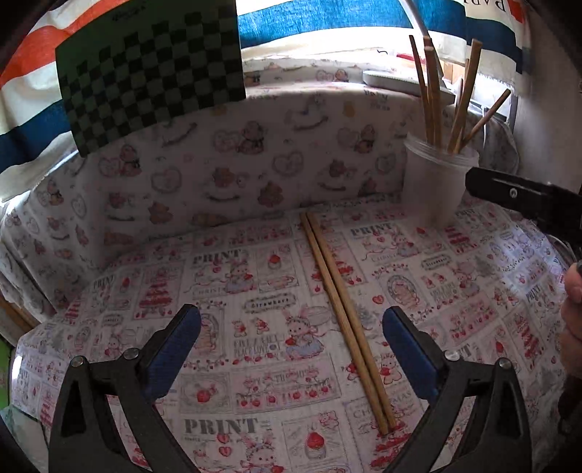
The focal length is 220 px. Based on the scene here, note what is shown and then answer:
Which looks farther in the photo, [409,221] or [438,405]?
[409,221]

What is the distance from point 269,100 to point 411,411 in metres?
0.28

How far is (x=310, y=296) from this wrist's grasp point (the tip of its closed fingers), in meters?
0.06

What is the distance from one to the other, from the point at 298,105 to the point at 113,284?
0.953ft

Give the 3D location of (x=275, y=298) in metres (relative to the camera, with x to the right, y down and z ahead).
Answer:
(-0.012, 0.047, 0.187)

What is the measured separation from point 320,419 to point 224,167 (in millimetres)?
238

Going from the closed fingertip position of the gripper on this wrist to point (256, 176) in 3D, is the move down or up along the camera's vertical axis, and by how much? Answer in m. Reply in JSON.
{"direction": "up", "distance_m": 0.108}

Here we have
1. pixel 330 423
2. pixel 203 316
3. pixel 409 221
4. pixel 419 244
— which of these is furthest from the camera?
pixel 409 221

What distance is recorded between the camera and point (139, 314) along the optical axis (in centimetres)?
17.6

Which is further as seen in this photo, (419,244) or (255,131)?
(419,244)

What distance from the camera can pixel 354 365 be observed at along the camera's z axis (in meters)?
0.14

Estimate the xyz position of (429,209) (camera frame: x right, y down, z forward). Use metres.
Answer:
(0.166, -0.039, 0.226)

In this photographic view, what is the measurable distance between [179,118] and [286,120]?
0.11 m

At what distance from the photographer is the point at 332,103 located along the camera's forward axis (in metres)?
0.20

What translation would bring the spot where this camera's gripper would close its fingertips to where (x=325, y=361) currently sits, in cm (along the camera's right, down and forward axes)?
(2.6, 5.0, 1.2)

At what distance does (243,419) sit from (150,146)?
0.809ft

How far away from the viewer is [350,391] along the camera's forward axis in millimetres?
124

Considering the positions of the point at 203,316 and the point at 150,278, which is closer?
the point at 203,316

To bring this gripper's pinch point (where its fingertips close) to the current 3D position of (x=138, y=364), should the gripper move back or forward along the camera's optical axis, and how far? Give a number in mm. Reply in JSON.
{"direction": "back", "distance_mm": 72}

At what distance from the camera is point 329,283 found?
0.19 m

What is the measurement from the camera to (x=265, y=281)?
20.1cm

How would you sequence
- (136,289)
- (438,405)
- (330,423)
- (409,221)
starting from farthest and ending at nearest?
(409,221)
(136,289)
(330,423)
(438,405)

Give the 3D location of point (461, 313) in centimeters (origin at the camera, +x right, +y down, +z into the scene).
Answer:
(15.7, 6.5, 15.3)

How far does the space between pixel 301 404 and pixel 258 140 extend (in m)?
0.23

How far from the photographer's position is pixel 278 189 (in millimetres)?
254

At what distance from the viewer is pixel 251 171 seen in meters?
0.23

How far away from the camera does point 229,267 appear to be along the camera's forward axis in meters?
0.22
